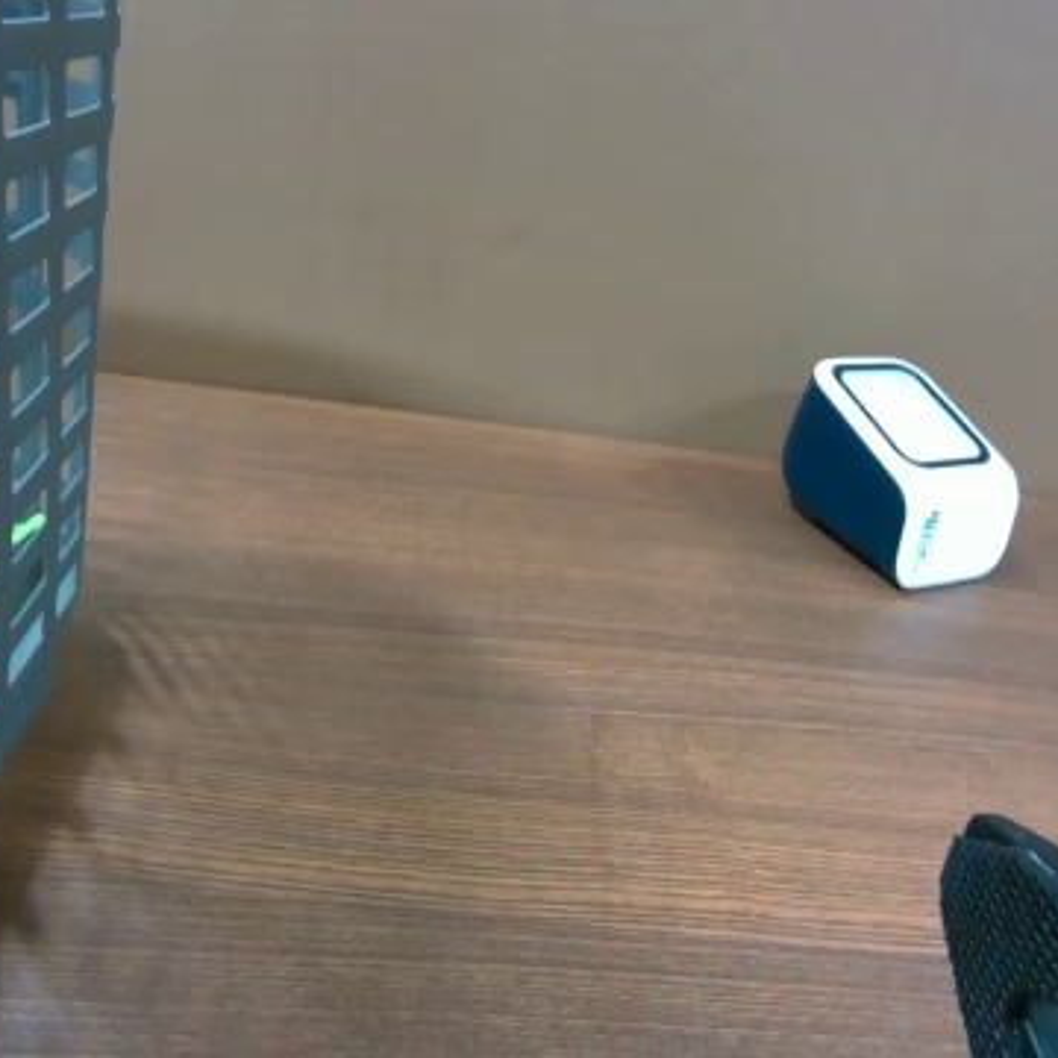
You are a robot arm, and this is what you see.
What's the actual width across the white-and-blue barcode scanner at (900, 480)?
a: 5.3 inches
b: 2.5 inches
a: 5.3 inches
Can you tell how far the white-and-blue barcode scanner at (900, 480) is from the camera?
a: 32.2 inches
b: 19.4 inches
b: 19.4 inches
